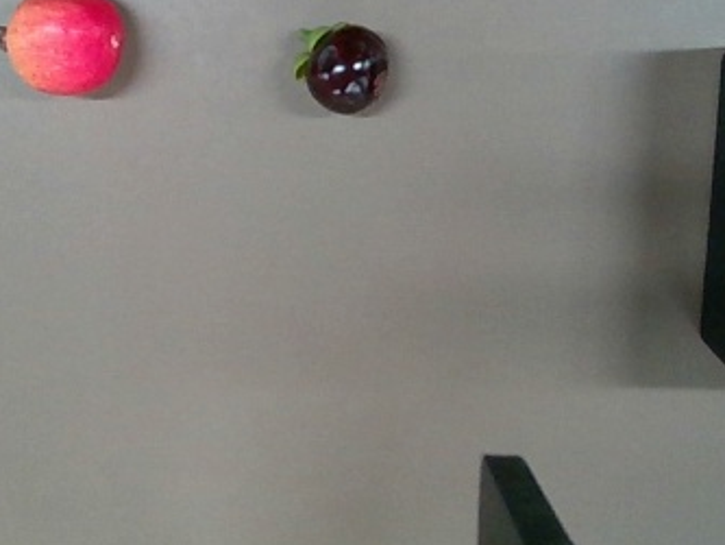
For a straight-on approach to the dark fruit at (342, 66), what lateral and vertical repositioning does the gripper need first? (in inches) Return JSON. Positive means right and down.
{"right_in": 1.9, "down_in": -4.0}

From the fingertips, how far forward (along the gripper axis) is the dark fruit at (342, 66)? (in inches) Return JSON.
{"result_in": 16.4}

